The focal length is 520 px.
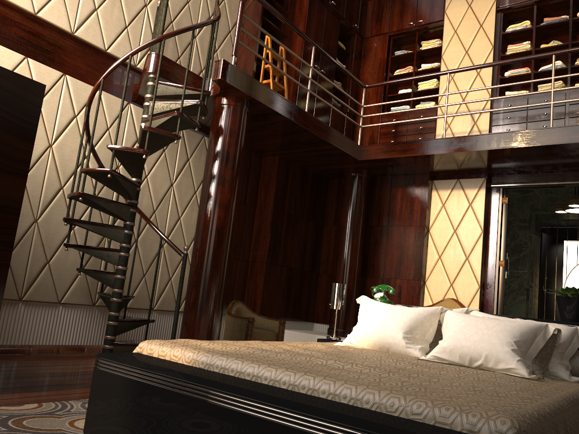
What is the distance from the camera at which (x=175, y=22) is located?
4.93 meters

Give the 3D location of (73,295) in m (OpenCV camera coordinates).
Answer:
(-1.71, 0.62, 4.09)

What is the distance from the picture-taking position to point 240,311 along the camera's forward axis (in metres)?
4.95

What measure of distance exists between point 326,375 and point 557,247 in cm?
612

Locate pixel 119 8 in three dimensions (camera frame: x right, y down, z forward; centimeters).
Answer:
(-146, -180, 444)

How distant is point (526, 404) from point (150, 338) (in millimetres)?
3796

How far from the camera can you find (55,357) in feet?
12.3

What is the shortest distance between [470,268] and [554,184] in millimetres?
1196

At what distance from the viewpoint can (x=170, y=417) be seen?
154 centimetres

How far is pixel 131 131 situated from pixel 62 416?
286cm

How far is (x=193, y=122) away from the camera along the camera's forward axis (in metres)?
3.80

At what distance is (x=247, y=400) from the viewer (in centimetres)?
138

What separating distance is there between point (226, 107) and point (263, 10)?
230 centimetres

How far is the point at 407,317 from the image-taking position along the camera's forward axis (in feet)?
8.82

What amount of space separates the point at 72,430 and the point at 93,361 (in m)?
1.91

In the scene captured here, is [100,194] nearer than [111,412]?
No

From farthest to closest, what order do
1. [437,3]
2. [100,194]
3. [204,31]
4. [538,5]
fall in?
[437,3], [538,5], [204,31], [100,194]

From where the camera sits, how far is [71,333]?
409 cm

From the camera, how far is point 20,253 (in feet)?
12.4

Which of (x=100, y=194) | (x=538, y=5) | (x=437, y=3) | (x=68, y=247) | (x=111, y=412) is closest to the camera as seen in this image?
(x=111, y=412)

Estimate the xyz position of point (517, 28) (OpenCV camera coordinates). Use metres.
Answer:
(2.57, -2.13, 5.81)

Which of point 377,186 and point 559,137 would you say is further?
point 377,186

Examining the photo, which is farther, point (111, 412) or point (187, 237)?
point (187, 237)
